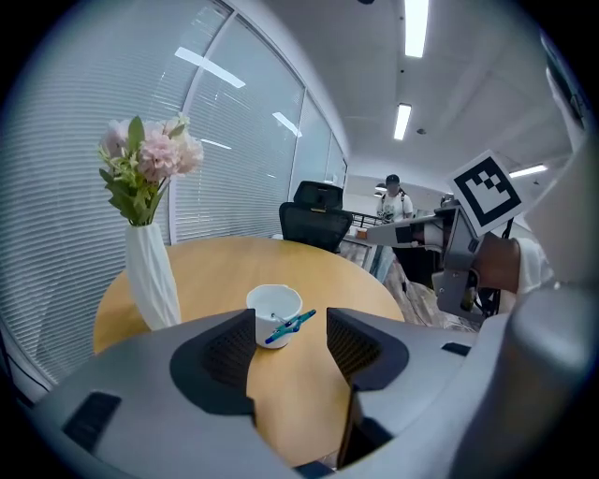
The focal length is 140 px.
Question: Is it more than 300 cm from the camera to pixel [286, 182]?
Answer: no

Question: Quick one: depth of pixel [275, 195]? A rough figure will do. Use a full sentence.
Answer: The camera sees pixel [275, 195] at a depth of 130 cm.

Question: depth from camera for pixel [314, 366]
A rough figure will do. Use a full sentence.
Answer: The distance from the camera to pixel [314, 366] is 20 cm.

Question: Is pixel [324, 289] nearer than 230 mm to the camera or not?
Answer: no

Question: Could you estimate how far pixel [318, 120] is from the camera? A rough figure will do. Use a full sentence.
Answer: Pixel [318, 120] appears at a camera distance of 164 cm.

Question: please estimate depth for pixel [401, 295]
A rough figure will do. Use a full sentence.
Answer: The range from the camera to pixel [401, 295] is 182 cm.

